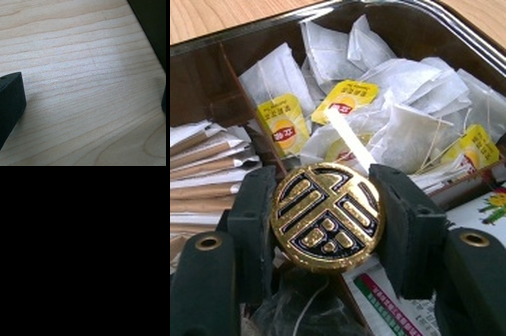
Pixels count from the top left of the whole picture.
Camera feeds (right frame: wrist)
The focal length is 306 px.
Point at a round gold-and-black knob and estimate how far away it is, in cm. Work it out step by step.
Position in the image: (326, 216)
Edges: (328, 162), (328, 269)
Size in pixels = 269 − 162 = 107 px
True size ≈ 3.1 cm
Depth = focal length × true size ÷ size in pixels = 306 × 3.1 ÷ 107 = 8.9 cm
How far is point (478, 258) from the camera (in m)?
0.061
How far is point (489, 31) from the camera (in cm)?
26.2
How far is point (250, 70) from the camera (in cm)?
18.1
